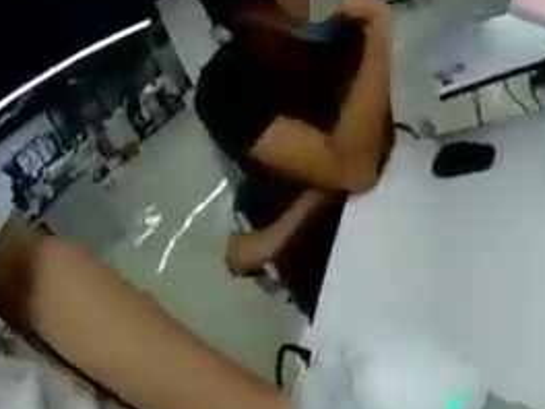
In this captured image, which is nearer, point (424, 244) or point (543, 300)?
point (543, 300)

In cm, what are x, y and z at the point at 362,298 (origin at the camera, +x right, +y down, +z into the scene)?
(10.3, 10.9, 49.3)

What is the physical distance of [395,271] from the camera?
501mm

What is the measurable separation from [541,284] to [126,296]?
38.3cm

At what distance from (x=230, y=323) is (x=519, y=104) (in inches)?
49.10

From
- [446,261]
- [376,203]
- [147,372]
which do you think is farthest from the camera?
[376,203]

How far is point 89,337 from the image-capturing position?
0.28m

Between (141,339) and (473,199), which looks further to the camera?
(473,199)

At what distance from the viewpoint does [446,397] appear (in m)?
0.15

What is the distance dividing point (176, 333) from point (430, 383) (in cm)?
18.4

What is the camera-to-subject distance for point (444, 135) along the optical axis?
71.2cm

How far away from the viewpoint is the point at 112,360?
274 mm

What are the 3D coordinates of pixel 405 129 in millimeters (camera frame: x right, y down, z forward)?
(244, -144, 786)

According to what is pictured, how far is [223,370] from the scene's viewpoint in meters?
0.27

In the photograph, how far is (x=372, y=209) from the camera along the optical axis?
0.63 m

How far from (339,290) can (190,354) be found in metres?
0.29

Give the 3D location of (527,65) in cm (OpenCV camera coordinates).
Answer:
(34.5, -21.2, 52.5)

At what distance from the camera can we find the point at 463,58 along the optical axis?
63.6cm

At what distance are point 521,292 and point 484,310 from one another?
0.04m

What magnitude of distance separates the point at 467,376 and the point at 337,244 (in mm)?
446

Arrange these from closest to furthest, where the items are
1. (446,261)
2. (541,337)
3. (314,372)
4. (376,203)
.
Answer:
1. (314,372)
2. (541,337)
3. (446,261)
4. (376,203)

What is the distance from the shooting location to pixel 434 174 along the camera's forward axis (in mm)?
626
